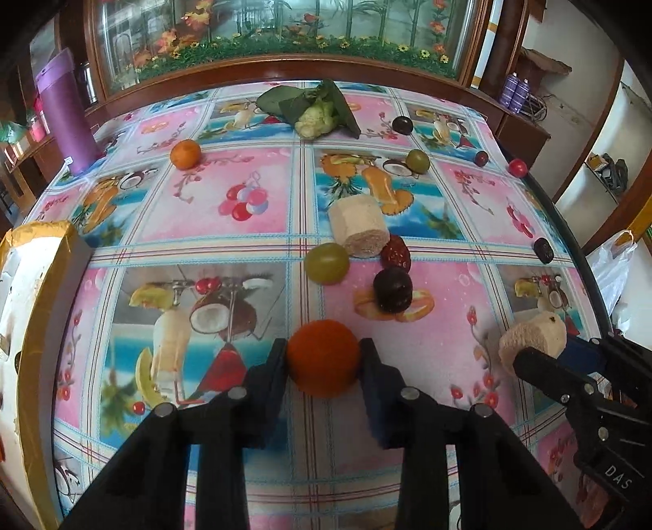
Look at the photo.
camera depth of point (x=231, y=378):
0.117 metres
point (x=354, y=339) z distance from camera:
0.107 metres
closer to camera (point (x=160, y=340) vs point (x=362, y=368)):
point (x=362, y=368)
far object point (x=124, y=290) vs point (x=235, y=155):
point (x=235, y=155)
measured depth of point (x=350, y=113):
0.224 metres
